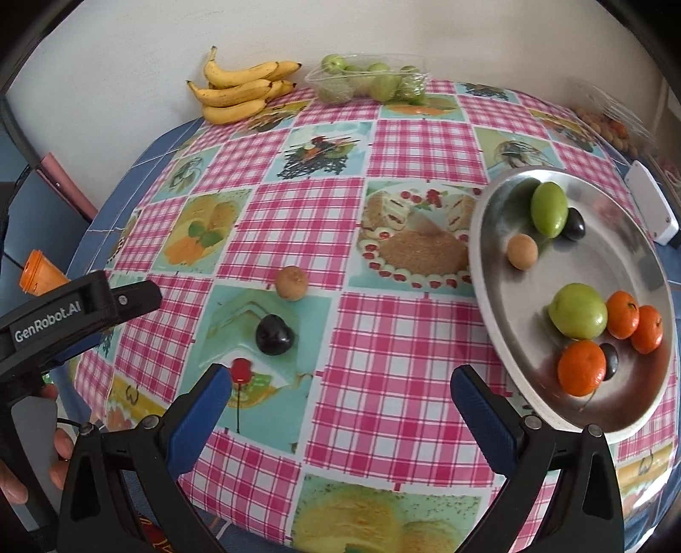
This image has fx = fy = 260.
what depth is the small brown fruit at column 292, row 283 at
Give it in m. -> Maybe 0.178 m.
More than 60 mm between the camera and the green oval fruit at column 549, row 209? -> yes
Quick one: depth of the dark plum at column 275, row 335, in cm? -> Around 16.5 cm.
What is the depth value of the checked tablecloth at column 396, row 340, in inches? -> The depth is 6.5 in.
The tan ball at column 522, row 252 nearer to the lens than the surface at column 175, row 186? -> yes
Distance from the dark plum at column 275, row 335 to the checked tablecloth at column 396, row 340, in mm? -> They're about 79 mm apart.
